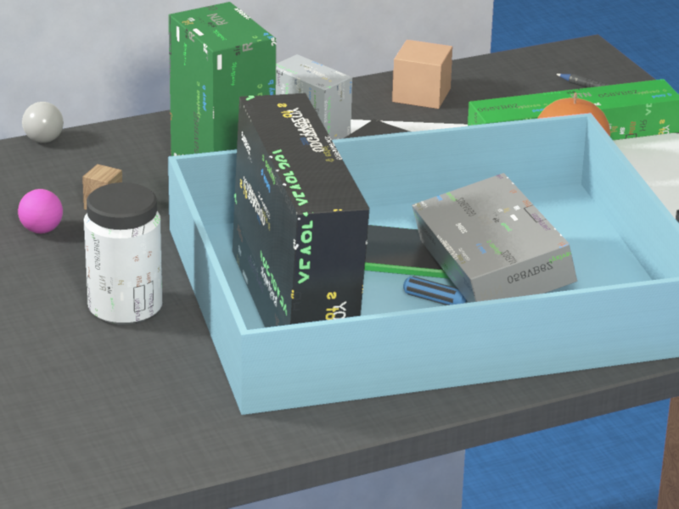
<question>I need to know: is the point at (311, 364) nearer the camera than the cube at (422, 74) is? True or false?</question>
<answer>true</answer>
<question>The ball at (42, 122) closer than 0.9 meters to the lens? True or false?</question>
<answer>false</answer>
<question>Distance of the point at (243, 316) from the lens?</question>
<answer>1.8 meters</answer>
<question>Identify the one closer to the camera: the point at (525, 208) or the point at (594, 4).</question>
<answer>the point at (525, 208)</answer>
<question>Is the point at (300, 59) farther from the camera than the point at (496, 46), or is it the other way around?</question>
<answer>the point at (496, 46)</answer>
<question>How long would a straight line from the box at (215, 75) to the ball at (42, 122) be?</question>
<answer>0.2 meters</answer>
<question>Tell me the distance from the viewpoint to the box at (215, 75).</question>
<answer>1.9 meters</answer>
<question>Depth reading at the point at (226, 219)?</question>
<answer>1.9 meters</answer>
